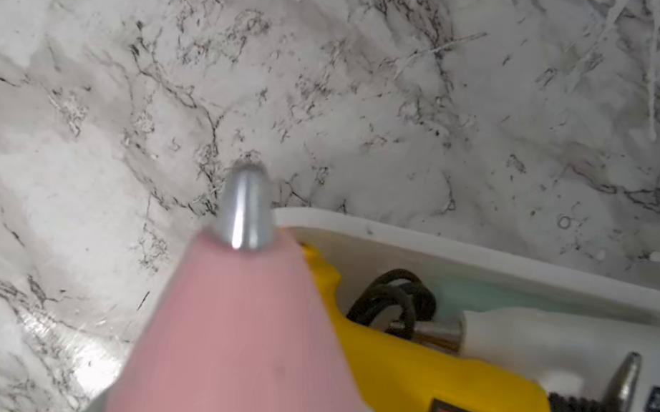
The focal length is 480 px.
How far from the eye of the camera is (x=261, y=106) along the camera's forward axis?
225 mm

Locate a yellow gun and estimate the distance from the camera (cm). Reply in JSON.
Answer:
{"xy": [444, 399], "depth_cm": 15.7}

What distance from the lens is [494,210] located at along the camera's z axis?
23.9cm

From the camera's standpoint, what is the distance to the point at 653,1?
25.6 centimetres

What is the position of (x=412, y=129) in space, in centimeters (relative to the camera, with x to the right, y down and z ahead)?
(3.4, -3.0, 23.5)

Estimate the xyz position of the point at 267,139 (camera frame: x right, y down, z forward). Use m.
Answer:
(-0.030, -0.027, 0.224)

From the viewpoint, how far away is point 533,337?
184 mm

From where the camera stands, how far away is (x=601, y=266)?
0.805 feet

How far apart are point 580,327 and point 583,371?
0.046ft

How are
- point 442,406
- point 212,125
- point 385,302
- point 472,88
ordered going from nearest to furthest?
point 442,406 → point 385,302 → point 212,125 → point 472,88

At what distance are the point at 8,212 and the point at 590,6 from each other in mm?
273

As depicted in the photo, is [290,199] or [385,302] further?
[290,199]

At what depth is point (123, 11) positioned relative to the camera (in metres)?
0.22

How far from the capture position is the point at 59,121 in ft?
0.69

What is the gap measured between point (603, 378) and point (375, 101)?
0.436ft

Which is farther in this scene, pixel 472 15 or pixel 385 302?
pixel 472 15

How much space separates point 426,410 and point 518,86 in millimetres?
147

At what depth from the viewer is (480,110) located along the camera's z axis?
0.24 meters
